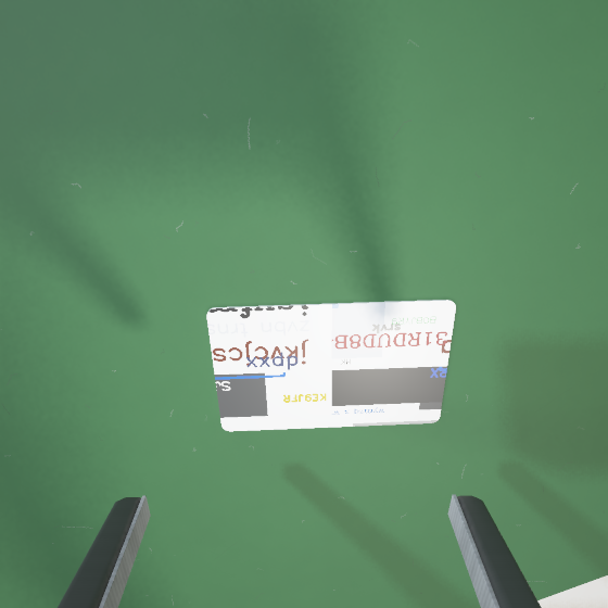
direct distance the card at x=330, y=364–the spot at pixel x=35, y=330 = 104 millimeters
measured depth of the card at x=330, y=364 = 156 millimeters
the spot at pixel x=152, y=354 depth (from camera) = 153 millimeters
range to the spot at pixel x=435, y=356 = 156 millimeters
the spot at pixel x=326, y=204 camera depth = 132 millimeters
